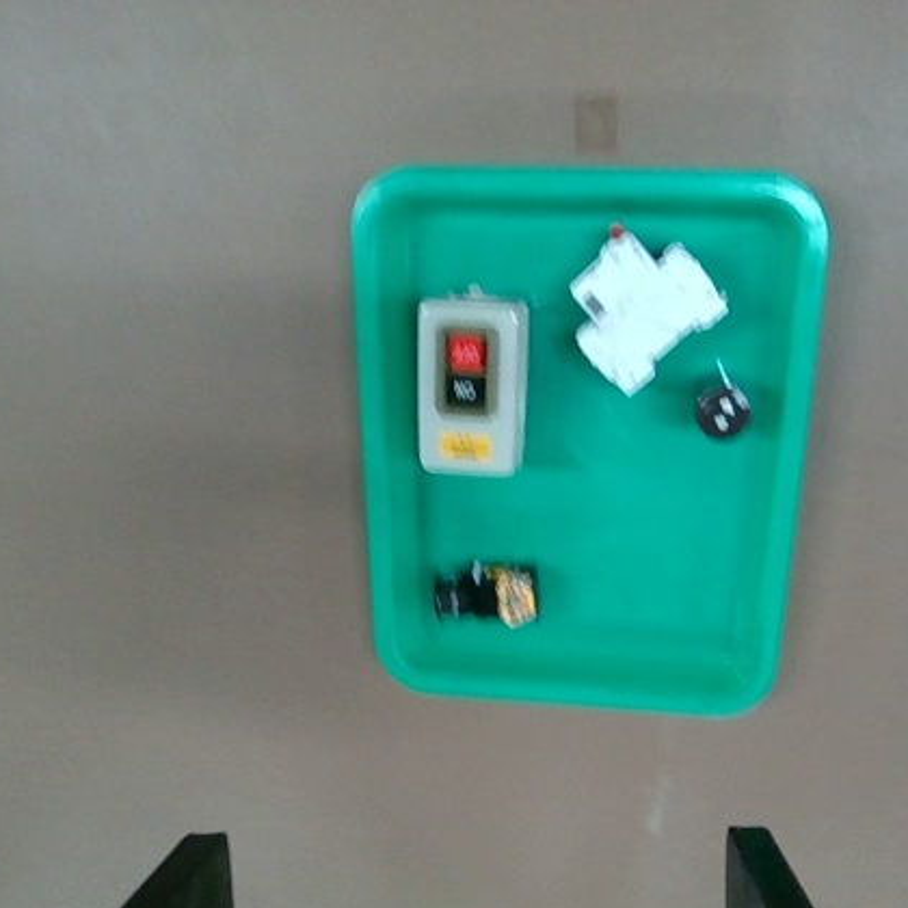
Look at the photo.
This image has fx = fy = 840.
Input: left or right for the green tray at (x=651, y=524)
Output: right
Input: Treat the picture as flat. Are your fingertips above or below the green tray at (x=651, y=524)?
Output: below
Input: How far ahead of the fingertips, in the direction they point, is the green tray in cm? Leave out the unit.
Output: 37.8
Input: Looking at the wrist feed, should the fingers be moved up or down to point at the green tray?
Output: up
